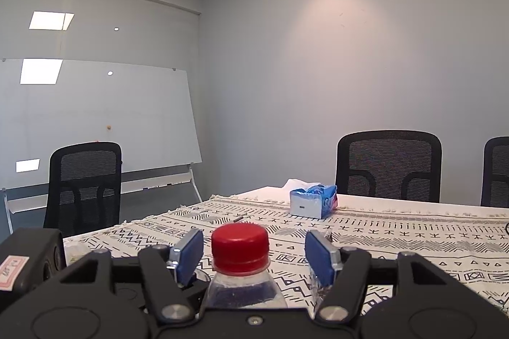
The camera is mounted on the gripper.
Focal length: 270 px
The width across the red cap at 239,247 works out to 1.1 inches.
